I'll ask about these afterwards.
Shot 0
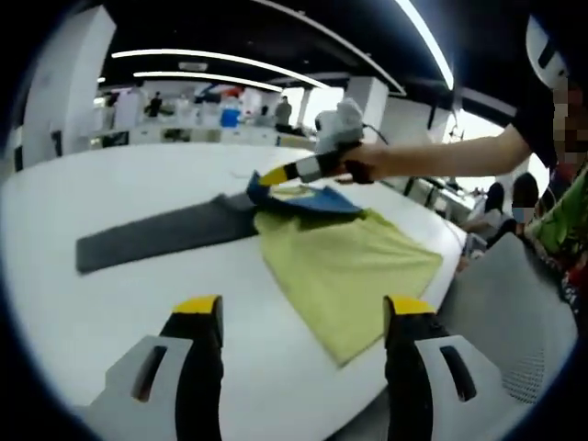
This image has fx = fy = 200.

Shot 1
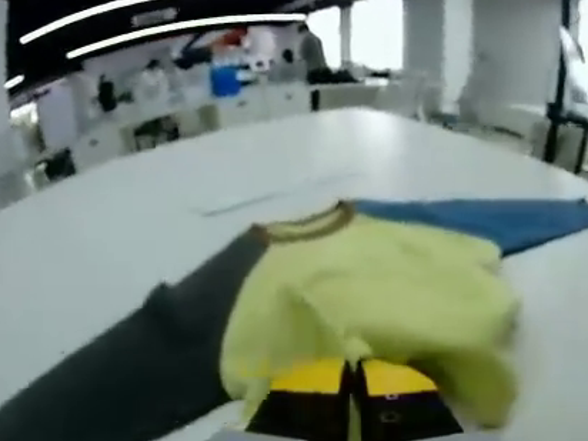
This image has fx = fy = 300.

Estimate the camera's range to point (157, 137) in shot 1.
438.9 cm

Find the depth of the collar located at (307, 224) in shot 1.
38.0 cm

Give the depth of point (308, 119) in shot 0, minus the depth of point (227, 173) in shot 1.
493.5 cm

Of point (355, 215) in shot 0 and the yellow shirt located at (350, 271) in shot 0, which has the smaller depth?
The yellow shirt located at (350, 271) in shot 0

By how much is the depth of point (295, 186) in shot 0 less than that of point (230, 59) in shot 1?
496.1 cm

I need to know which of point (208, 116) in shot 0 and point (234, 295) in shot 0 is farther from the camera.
Point (208, 116) in shot 0

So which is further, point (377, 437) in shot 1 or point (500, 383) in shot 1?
Point (500, 383) in shot 1

